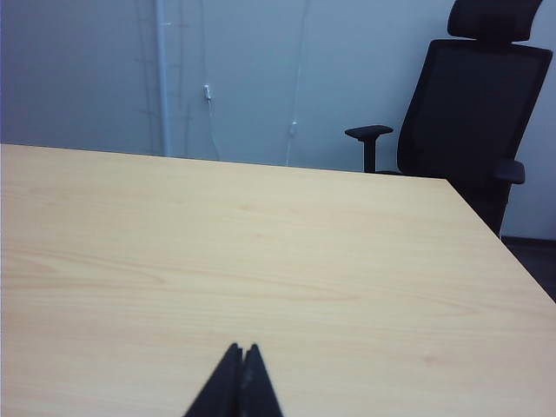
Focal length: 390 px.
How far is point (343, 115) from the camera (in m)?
1.79
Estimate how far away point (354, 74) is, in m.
1.72
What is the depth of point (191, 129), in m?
1.87
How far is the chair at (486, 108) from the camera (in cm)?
146.0
